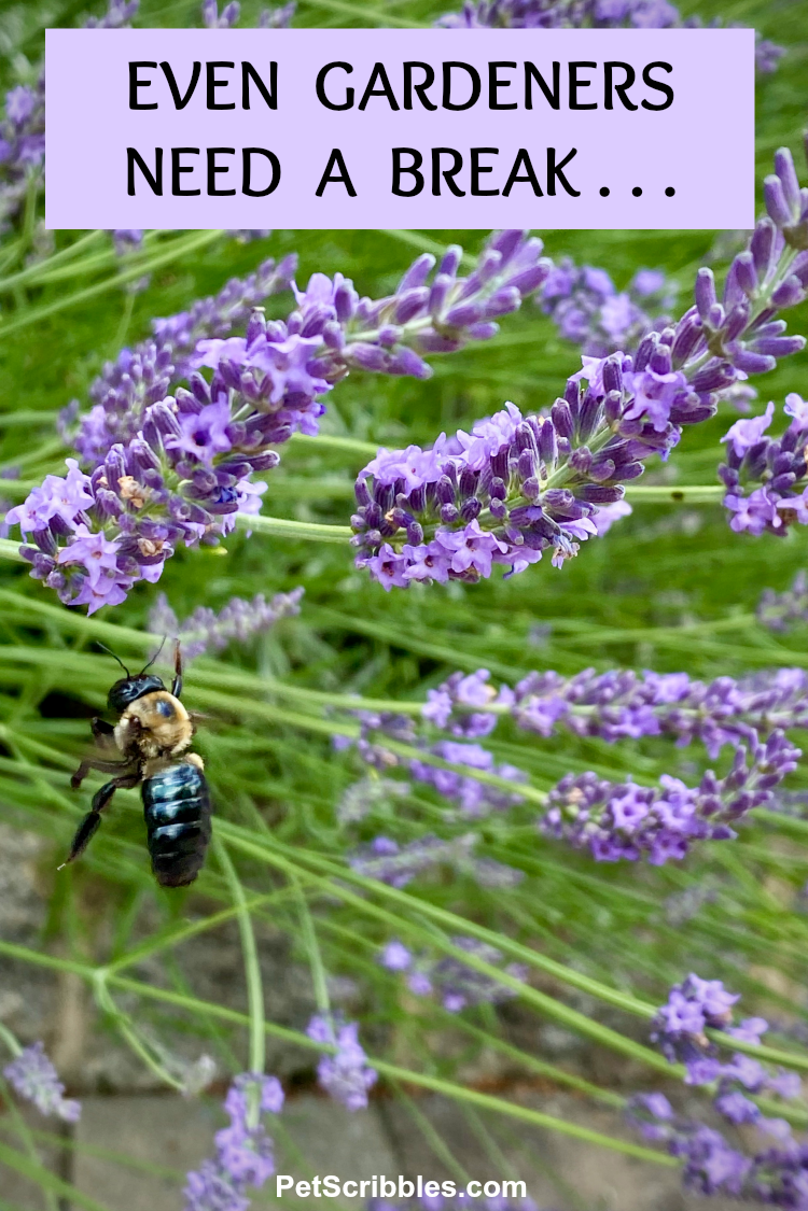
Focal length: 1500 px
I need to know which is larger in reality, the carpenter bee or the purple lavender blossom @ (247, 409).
Looks like the purple lavender blossom.
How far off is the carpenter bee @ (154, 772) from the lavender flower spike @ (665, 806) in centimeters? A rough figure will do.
My estimate is 6 centimetres.
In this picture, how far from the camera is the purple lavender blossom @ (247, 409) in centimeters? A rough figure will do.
Estimated at 13 centimetres.
